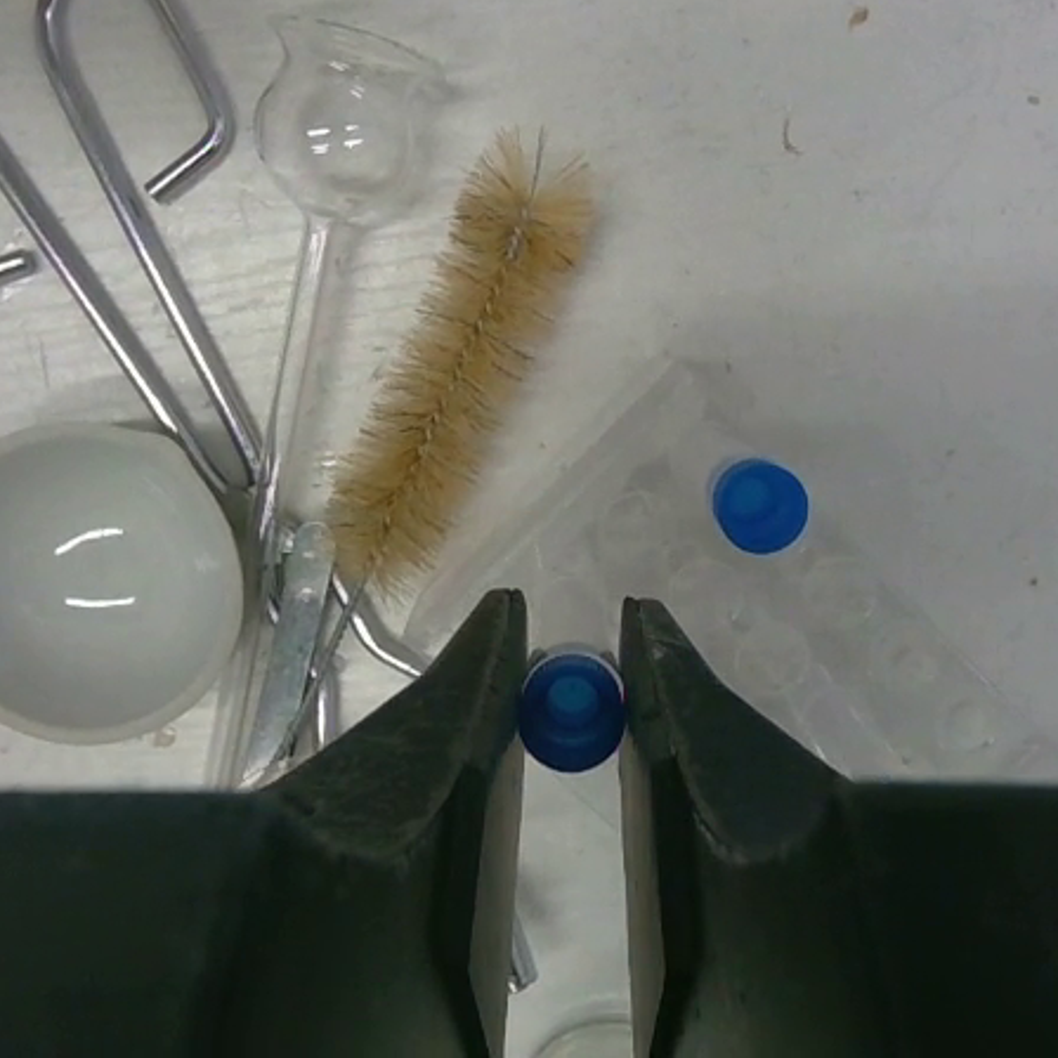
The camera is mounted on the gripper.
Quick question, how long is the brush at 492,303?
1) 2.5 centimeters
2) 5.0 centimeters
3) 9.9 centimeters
3) 9.9 centimeters
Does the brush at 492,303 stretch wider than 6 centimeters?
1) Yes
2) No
2) No
